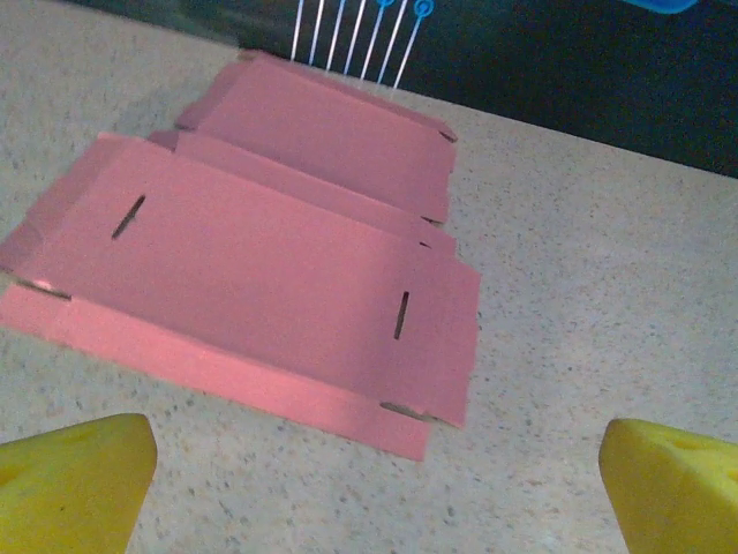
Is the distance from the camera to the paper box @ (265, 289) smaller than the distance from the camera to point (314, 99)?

Yep

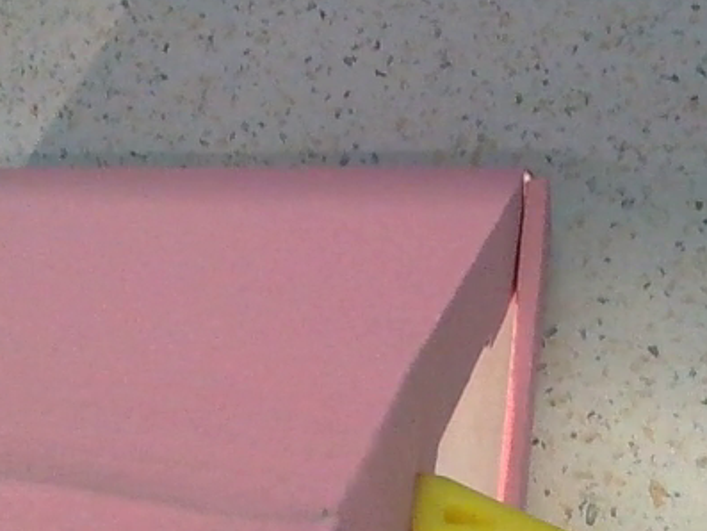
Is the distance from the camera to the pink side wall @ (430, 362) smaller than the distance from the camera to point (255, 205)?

Yep

